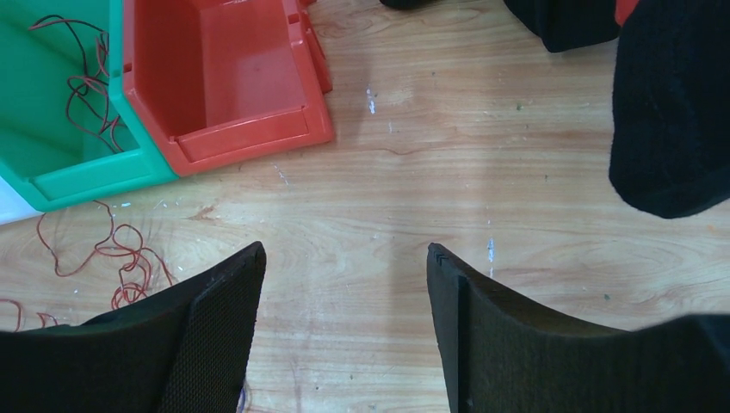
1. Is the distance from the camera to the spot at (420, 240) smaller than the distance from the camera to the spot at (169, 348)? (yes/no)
No.
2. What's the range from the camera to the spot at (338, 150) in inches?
11.0
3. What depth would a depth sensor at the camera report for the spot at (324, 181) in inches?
10.9
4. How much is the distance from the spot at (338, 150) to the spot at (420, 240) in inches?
3.6
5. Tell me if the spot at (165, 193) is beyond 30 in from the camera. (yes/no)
No.
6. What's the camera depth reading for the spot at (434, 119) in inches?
10.6
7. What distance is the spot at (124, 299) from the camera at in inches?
11.3
